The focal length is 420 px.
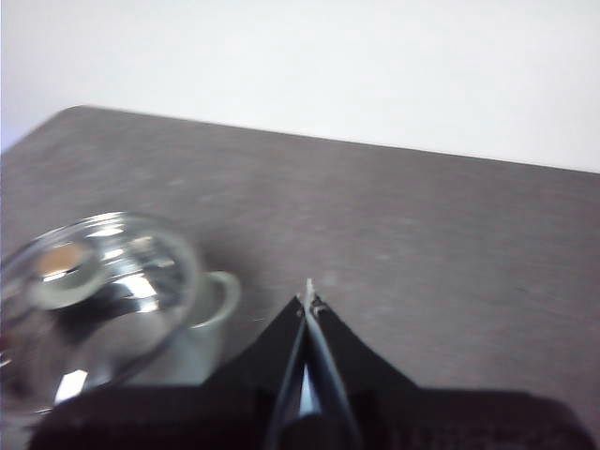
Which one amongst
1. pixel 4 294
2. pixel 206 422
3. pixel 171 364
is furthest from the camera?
pixel 4 294

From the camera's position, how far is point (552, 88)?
2.160 feet

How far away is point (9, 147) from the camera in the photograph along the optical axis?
89.2 cm

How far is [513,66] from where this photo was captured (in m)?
0.66

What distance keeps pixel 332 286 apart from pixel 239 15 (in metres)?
0.50

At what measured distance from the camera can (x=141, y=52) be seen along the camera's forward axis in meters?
0.86

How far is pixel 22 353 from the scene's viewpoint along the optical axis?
1.539ft

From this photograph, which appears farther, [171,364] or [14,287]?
[14,287]

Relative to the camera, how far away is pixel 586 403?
0.46 m

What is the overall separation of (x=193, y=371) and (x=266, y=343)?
1.258 feet

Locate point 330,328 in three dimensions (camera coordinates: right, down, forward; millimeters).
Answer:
(6, 26, 104)

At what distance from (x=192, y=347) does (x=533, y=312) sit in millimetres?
420

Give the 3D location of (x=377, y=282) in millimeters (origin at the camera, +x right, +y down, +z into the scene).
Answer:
(98, 83, 591)

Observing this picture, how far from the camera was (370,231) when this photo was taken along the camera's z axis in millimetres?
661

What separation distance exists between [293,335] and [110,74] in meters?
1.00

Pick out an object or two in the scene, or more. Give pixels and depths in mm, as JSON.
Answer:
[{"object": "lid", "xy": [95, 292], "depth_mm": 407}]

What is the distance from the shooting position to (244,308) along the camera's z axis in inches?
22.63

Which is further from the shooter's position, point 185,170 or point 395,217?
point 185,170
